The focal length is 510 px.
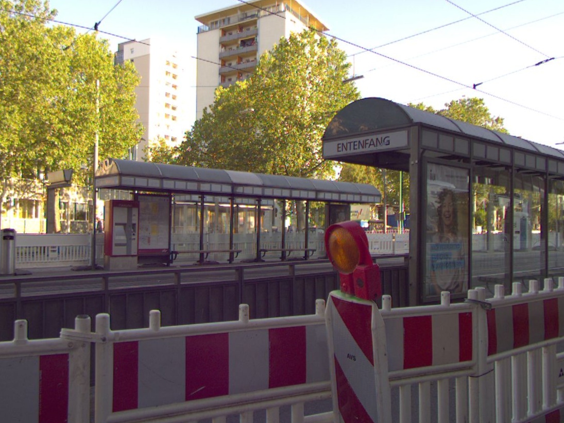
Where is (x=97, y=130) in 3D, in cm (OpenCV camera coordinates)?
(-1428, -610, 3772)

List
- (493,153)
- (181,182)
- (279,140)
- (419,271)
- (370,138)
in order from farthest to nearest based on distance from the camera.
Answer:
(279,140) > (181,182) > (493,153) > (370,138) > (419,271)

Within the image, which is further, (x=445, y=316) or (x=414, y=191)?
(x=445, y=316)

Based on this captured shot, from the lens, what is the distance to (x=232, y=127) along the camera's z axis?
51.7 metres

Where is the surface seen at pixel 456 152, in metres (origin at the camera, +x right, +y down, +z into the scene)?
(2.52, -0.83, 7.98)

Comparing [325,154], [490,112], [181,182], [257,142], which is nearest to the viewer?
[325,154]

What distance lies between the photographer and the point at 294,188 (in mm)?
17939

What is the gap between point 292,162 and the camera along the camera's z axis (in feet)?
149

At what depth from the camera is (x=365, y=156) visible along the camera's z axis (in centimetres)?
906

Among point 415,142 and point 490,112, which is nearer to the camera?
point 415,142

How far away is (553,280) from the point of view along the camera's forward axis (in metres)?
3.77

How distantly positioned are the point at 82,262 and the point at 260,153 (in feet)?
103

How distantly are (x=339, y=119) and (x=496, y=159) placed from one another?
112 inches

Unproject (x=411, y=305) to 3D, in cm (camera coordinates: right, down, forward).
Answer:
(167, 119, 702)

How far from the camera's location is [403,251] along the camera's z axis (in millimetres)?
6866

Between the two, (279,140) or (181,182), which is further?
(279,140)

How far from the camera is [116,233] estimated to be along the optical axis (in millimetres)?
14084

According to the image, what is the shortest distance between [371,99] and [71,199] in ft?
164

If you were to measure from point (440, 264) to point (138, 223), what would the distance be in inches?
398

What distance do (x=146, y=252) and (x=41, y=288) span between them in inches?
207

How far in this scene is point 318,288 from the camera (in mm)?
5712

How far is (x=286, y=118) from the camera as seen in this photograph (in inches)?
1701

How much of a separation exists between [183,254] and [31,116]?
1100 inches
